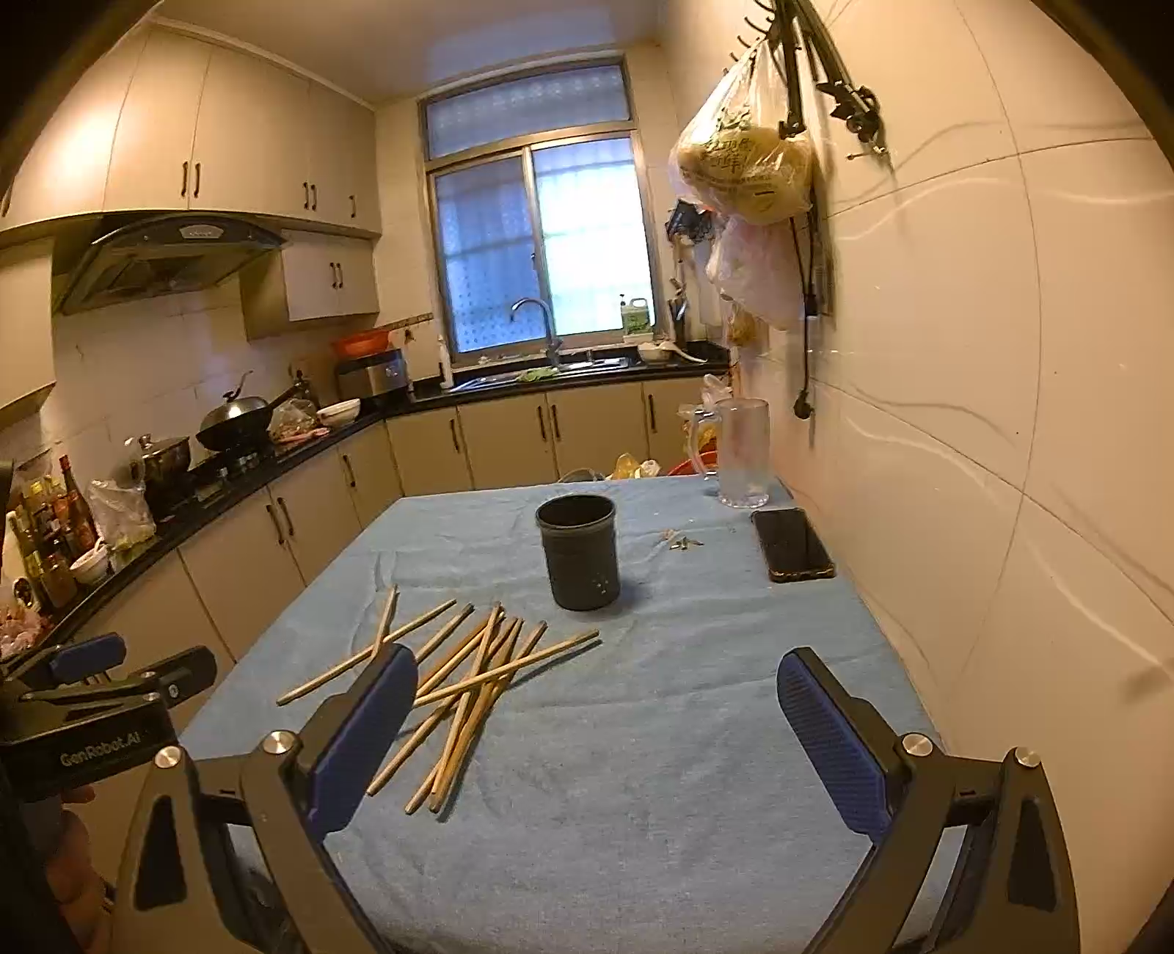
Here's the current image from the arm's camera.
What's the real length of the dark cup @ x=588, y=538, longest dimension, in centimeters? about 12.3 cm
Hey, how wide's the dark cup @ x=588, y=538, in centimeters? about 7.0 cm
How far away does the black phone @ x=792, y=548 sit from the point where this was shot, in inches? about 19.6 in
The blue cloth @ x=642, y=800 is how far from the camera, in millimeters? about 253 mm
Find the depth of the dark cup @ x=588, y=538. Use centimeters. about 42.3 cm
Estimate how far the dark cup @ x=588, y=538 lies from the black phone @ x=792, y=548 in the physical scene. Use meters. about 0.252 m
